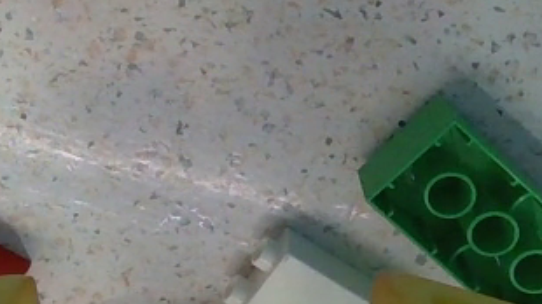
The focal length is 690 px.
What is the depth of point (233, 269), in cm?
21.4
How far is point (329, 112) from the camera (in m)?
0.196
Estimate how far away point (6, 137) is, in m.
0.210
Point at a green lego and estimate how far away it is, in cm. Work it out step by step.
Location: (492, 233)
Opposite edges: (445, 269), (529, 183)
Apparent size = √((529 − 445)² + (269 − 183)²) = 120 px
Actual size ≈ 3.2 cm
Depth = focal length × actual size ÷ apparent size = 690 × 3.2 ÷ 120 = 18.4 cm
